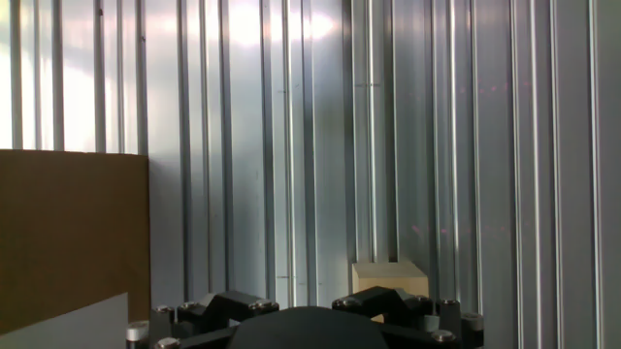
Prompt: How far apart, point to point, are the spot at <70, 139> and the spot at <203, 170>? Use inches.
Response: 5.1 in

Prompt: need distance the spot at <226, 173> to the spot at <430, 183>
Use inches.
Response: 7.8 in

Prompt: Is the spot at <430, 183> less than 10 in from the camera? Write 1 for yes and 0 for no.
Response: 0

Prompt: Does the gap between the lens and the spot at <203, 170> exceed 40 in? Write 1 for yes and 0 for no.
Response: 0

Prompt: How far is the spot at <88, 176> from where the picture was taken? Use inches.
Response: 14.3 in

